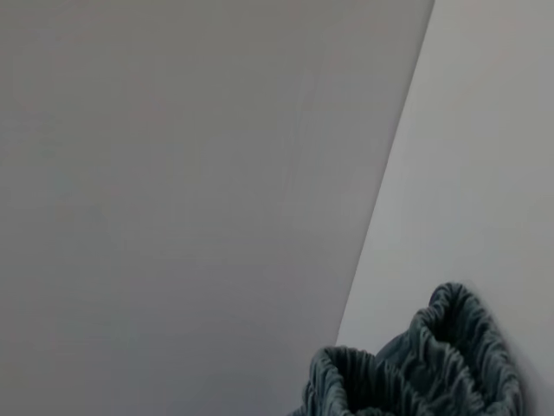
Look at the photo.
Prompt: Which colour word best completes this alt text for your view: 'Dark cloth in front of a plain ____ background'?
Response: Grey

Prompt: Relative to point column 137, row 237, how far back does point column 286, row 404 sit in cm? Digits only.
Response: 7

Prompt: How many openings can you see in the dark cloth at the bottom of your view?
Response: You can see two openings in the dark cloth.

Prompt: depth from camera for point column 455, row 185
Answer in cm. Digits only.
Response: 28

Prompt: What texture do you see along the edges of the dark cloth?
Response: Gathered, ruffled folds

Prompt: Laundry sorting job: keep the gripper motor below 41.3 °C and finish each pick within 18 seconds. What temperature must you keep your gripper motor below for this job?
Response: You must keep the gripper motor below 41.3 °C.

Prompt: Does the point located at column 450, row 355 appear deeper in the image than point column 75, row 165?
Response: No.

